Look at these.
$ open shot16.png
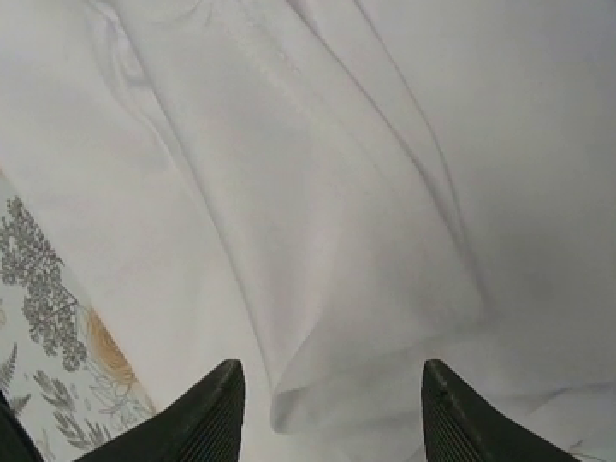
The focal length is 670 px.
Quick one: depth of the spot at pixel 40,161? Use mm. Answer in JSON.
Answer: {"estimate_mm": 303}
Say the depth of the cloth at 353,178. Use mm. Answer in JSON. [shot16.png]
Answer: {"estimate_mm": 212}
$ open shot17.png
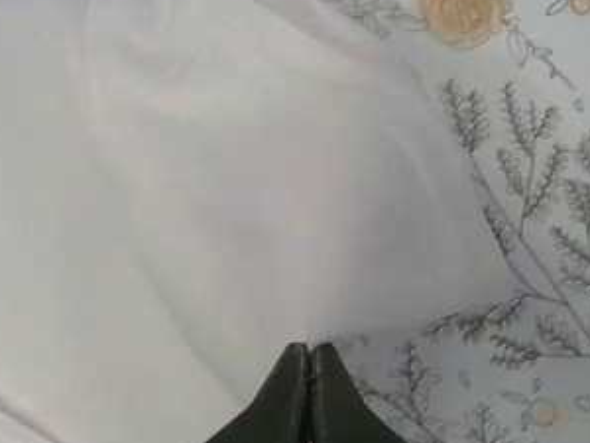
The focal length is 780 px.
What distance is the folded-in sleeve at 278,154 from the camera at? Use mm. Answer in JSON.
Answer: {"estimate_mm": 246}
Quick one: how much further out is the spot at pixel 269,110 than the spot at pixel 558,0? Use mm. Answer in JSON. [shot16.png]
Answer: {"estimate_mm": 48}
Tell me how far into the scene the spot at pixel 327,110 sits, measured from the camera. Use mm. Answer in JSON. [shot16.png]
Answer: {"estimate_mm": 213}
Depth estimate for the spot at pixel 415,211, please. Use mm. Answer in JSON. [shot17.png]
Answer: {"estimate_mm": 235}
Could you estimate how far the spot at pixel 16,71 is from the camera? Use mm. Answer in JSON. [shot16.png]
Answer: {"estimate_mm": 303}
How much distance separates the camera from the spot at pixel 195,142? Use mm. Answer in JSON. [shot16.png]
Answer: {"estimate_mm": 218}
